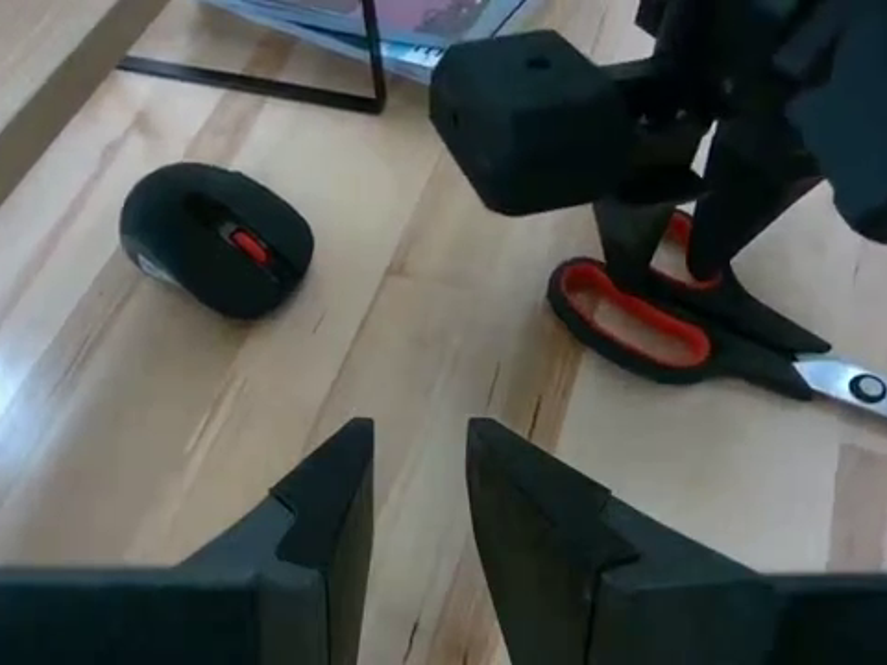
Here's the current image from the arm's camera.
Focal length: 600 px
- Width across the black computer mouse, please. Report lengths in centimetres.
- Measured across, the black computer mouse comes to 5.8 cm.
- Figure out the length of the black computer mouse. Report lengths in centimetres.
- Taking its longest dimension, the black computer mouse measures about 9.1 cm.
